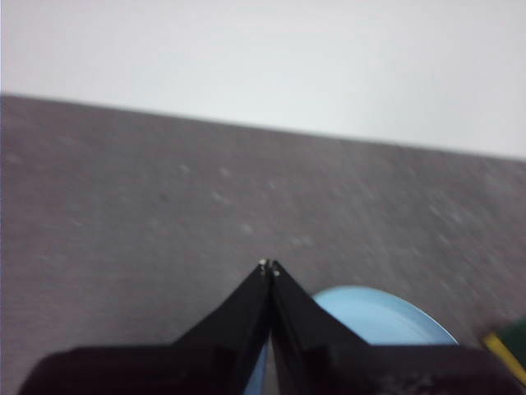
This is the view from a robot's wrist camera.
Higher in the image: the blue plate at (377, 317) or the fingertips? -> The fingertips.
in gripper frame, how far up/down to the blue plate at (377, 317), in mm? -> down by 205
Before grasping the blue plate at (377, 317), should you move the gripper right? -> Yes.
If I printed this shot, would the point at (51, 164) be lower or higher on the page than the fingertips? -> Higher.
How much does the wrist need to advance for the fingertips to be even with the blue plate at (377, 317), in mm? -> 237
